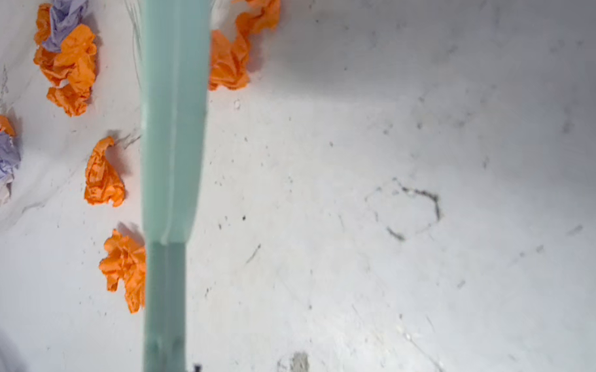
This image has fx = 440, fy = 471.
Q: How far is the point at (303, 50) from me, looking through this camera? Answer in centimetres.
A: It's about 19.0 cm away.
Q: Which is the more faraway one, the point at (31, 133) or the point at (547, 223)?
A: The point at (31, 133) is the more distant one.
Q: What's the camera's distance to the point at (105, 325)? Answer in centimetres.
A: 29.7 cm.
